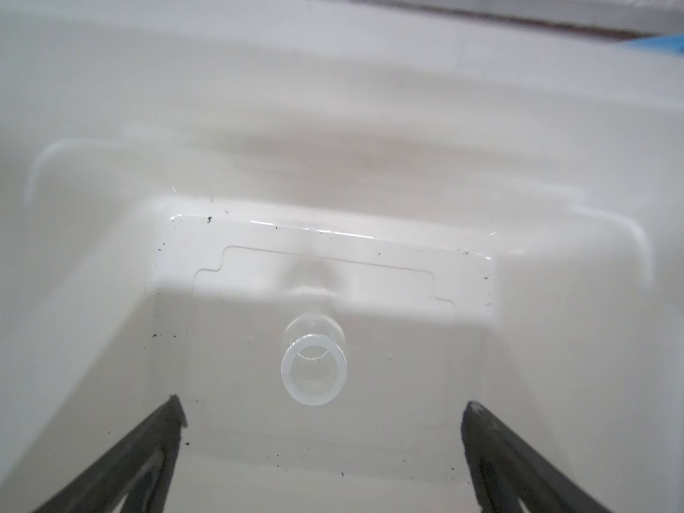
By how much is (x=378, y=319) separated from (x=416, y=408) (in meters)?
0.073

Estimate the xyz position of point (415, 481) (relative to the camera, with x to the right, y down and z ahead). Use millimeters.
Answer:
(58, 168, 236)

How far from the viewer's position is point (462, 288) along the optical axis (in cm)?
24.3

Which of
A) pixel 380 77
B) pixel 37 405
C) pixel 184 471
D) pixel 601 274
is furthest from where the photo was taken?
pixel 184 471

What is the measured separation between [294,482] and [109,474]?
0.675 feet

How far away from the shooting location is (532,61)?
0.076 metres

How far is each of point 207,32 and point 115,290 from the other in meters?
0.181

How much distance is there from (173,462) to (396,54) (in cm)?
12.7

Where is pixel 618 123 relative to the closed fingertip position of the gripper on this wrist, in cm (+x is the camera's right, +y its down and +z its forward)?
(8.5, -8.5, -0.7)

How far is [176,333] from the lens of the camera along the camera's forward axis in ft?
0.722

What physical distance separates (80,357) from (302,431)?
0.520ft

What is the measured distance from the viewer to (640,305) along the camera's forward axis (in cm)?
14.9

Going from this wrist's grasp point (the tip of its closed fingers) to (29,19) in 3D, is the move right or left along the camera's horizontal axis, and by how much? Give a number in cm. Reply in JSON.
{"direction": "left", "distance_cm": 6.3}

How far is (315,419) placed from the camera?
228 millimetres

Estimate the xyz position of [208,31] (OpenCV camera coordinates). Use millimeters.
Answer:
(-31, -48, 64)

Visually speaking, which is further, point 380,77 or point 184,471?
point 184,471

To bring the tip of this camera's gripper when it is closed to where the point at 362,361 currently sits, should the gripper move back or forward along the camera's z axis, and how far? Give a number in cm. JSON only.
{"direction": "forward", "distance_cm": 14.0}

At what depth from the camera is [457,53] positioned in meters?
0.073

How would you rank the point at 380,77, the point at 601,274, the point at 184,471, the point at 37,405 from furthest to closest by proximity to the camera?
1. the point at 184,471
2. the point at 601,274
3. the point at 37,405
4. the point at 380,77

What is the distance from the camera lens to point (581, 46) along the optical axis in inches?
2.93

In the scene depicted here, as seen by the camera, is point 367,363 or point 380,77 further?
point 367,363

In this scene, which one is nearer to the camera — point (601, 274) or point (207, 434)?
point (601, 274)

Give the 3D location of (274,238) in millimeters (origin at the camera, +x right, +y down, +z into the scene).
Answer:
(-56, -13, 229)

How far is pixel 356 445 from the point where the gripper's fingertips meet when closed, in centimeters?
16.6

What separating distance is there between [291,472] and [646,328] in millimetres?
238

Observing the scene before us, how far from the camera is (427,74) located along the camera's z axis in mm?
77

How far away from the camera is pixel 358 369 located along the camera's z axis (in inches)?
9.17
